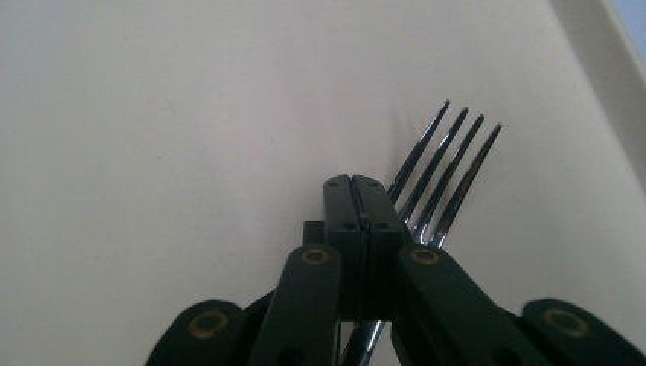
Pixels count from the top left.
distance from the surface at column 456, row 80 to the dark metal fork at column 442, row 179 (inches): 1.5
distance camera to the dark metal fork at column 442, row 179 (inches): 4.6
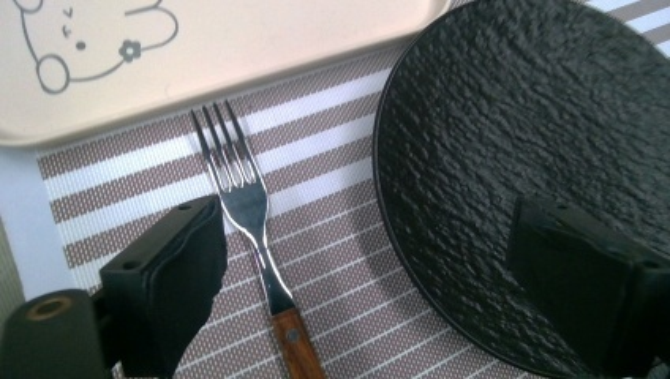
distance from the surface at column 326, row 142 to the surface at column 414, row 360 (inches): 4.7
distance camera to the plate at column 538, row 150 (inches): 7.6
